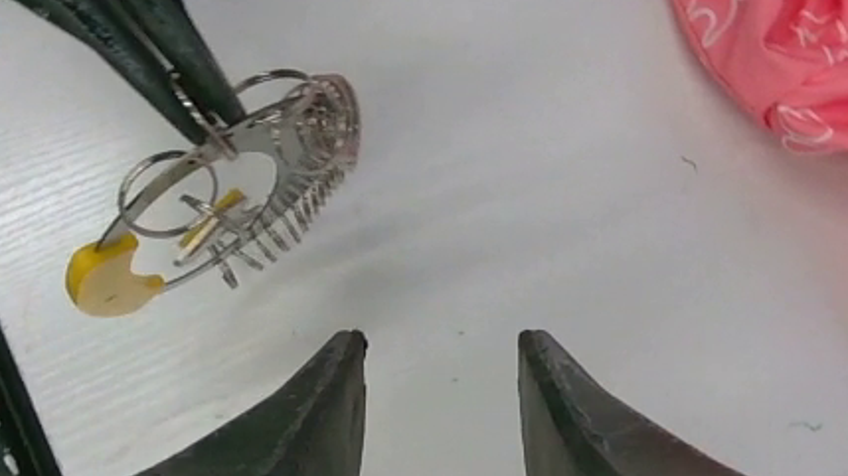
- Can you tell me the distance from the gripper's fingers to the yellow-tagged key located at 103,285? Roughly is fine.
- Around 9 cm, I'd say.
